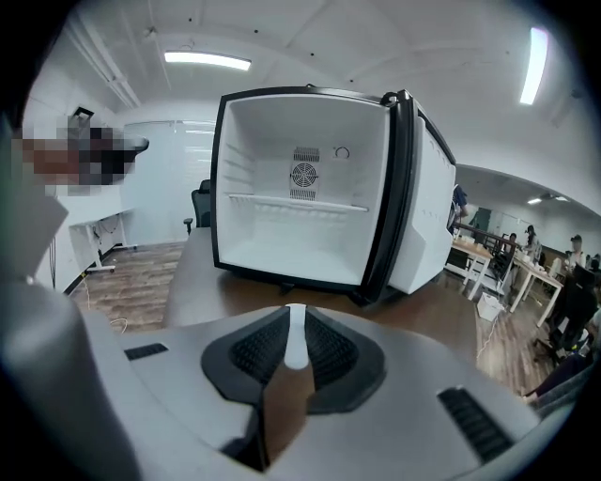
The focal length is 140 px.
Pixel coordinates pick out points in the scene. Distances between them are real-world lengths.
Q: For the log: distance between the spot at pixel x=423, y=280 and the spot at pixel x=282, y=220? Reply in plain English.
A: The Euclidean distance from the spot at pixel x=423, y=280 to the spot at pixel x=282, y=220 measures 47.5 cm.
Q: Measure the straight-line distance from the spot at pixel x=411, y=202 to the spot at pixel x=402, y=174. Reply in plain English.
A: The distance from the spot at pixel x=411, y=202 to the spot at pixel x=402, y=174 is 5.8 cm.
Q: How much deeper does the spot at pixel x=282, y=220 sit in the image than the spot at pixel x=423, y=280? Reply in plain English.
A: Compared with the spot at pixel x=423, y=280, the spot at pixel x=282, y=220 is farther from the lens by 23.4 cm.
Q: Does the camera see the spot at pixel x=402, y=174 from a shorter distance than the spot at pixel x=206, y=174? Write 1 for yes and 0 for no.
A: 1
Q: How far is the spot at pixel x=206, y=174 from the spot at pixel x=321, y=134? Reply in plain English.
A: The 3D distance between the spot at pixel x=206, y=174 and the spot at pixel x=321, y=134 comes to 290.0 cm.
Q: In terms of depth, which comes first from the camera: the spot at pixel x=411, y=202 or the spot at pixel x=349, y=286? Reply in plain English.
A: The spot at pixel x=411, y=202 and the spot at pixel x=349, y=286 differ in depth, and the closer of them is the spot at pixel x=411, y=202.
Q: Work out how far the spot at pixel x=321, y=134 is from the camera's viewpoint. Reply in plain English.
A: The spot at pixel x=321, y=134 lies at roughly 40.0 cm from the camera.
